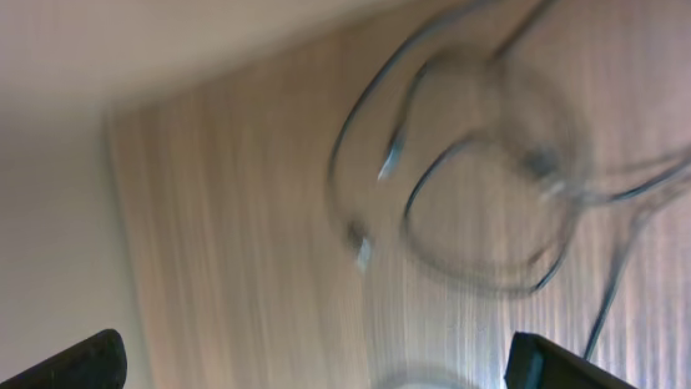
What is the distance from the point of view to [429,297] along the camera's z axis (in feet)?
1.112

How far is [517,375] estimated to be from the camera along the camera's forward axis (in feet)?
0.313

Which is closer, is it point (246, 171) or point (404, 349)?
point (404, 349)

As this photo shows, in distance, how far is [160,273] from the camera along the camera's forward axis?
0.536 m

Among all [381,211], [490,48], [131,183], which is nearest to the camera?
[490,48]

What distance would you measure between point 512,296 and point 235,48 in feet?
1.042

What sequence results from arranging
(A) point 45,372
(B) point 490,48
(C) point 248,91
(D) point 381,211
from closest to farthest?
1. (A) point 45,372
2. (B) point 490,48
3. (D) point 381,211
4. (C) point 248,91

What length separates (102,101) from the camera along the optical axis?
1.557ft

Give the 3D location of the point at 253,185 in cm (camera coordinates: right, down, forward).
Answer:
(-9.8, -1.0, 42.5)

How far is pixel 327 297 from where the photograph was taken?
1.292 feet

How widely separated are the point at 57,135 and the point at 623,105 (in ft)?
2.034

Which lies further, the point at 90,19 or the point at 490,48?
the point at 90,19

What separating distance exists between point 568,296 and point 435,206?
0.110m

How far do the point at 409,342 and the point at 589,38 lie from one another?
263 millimetres

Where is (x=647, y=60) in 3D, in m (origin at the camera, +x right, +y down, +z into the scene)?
(0.177, -0.079, 0.248)

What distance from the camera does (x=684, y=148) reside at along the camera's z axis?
0.802ft

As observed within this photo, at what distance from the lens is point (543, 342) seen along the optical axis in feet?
0.288

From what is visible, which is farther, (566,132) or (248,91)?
(248,91)

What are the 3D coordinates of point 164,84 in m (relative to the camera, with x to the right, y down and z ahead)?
(-0.203, -0.123, 0.443)

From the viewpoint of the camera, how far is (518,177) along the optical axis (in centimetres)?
29.2

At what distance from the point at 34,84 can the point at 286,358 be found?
0.390 meters

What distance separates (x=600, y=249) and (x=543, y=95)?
4.27 inches

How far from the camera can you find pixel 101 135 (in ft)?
1.849
